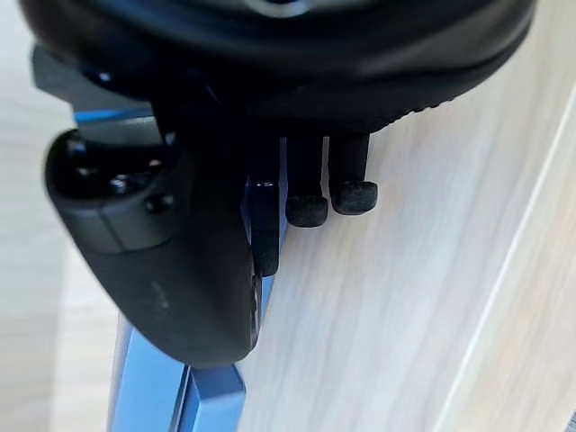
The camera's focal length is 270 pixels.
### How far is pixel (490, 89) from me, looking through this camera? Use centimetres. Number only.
9.3

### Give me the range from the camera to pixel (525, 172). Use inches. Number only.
3.4

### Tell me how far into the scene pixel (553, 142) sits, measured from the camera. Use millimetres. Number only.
83

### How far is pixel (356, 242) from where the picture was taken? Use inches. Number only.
5.1

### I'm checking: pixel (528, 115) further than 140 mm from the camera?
Nope.

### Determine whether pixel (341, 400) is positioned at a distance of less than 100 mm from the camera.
Nope.

